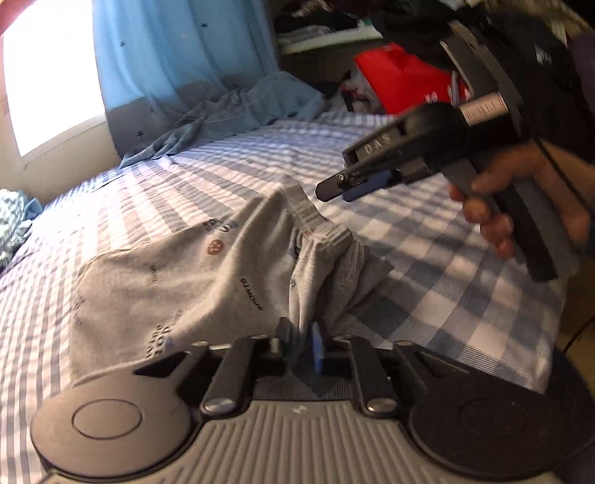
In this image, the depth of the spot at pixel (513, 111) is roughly 0.112 meters.
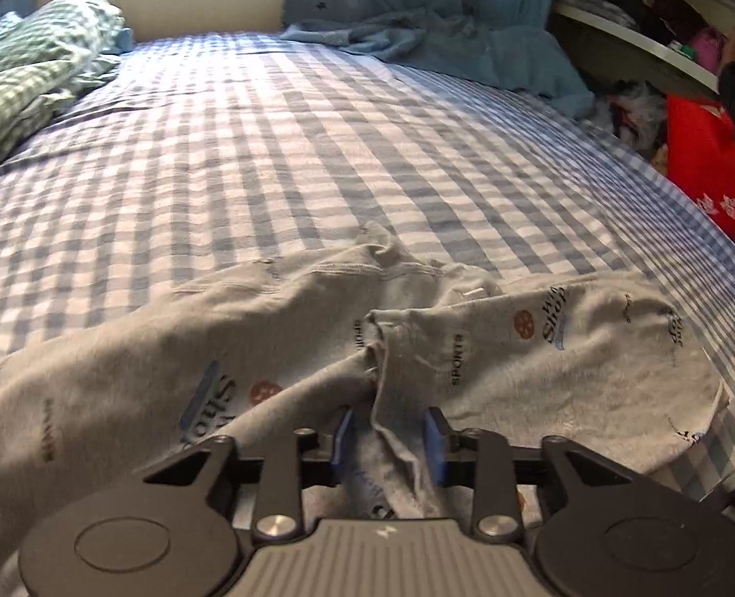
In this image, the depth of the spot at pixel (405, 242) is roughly 0.276 meters.
